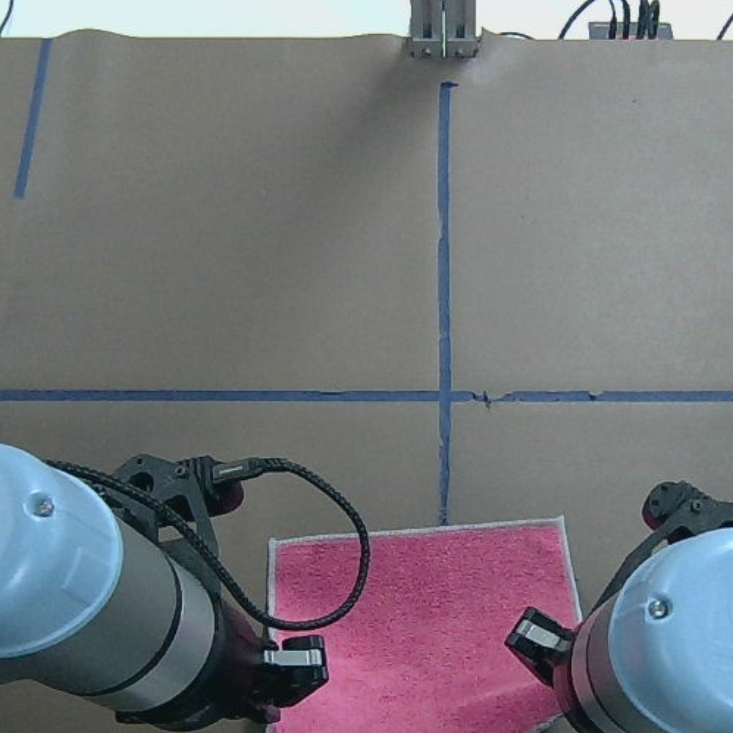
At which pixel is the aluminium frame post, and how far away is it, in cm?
(442, 24), 98.9 cm
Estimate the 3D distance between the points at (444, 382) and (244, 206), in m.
0.269
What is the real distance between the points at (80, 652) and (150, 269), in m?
0.623
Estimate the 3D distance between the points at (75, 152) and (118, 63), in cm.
11.3
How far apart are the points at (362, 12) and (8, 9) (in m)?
0.408
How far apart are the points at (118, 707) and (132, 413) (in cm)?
47.0
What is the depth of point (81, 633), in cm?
39.0
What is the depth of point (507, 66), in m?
1.027
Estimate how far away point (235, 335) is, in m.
0.923
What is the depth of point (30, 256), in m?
0.941
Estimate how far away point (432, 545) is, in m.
0.845
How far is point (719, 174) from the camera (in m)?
0.983
